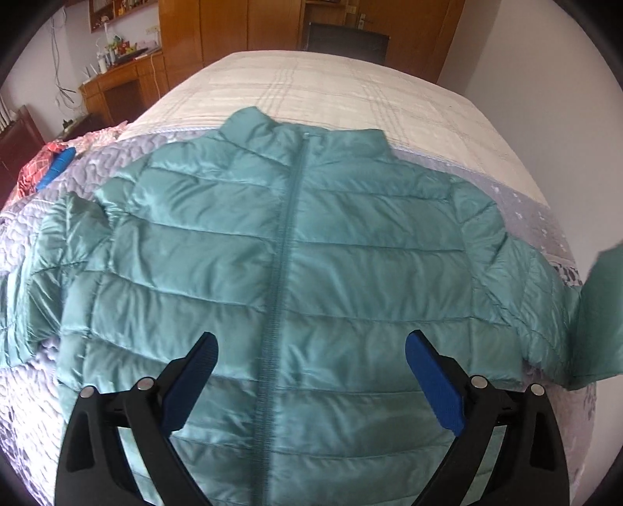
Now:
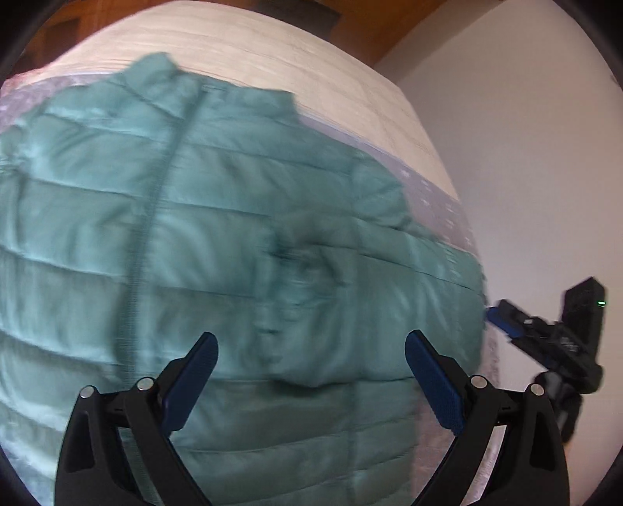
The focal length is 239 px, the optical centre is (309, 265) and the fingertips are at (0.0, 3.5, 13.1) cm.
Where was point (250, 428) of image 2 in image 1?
[372, 436]
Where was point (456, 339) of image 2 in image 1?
[556, 350]
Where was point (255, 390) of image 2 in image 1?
[381, 402]
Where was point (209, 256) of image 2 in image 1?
[341, 286]
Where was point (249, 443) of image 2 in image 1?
[369, 451]
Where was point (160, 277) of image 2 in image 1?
[299, 306]
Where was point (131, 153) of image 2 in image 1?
[251, 200]
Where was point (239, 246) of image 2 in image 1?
[368, 276]
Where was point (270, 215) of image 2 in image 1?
[391, 247]
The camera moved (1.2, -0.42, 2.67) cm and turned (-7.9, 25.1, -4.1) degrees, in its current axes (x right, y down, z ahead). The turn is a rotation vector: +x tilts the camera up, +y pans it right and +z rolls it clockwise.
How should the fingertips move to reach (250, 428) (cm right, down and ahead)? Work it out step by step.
Same point in image 1: (372, 436)
Lens distortion: too large to triangulate
Depth ~ 12.5 cm
Right of the camera ~ -3.8 cm
Down from the camera ~ 10.6 cm
From the fingertips = (right, down, depth) - fingertips = (-3.8, 10.6, 12.5) - (0.0, 3.5, 13.1) = (-3.8, 7.1, -0.6) cm
Between the fingers? no
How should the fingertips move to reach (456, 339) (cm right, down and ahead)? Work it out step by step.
Same point in image 1: (556, 350)
Lens distortion: too large to triangulate
Depth ~ 27.5 cm
Right of the camera ~ 20.3 cm
Down from the camera ~ 10.4 cm
From the fingertips = (right, down, depth) - fingertips = (20.3, 10.4, 27.5) - (0.0, 3.5, 13.1) = (20.3, 6.9, 14.4) cm
Between the fingers? no
